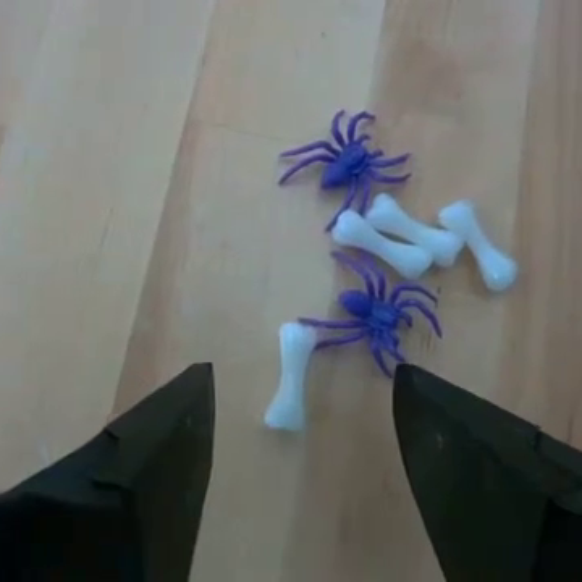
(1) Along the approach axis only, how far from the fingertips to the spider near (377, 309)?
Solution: 0.023 meters
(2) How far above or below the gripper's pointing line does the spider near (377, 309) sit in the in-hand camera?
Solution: Up by 0.008 meters
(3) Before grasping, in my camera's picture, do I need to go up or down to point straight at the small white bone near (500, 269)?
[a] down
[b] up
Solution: b
